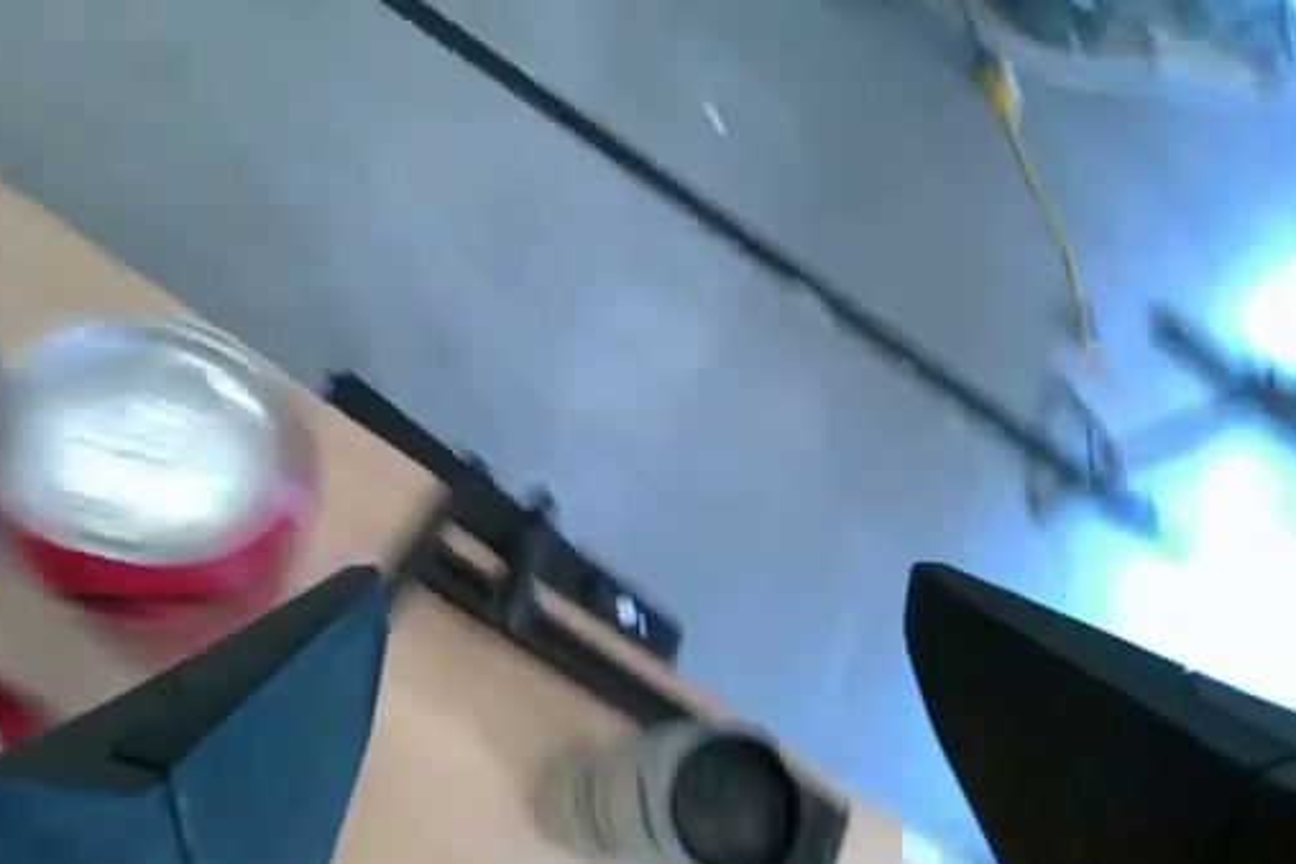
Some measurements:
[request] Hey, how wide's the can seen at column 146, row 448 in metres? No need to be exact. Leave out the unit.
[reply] 0.07
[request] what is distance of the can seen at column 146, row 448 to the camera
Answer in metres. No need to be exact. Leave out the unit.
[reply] 0.16
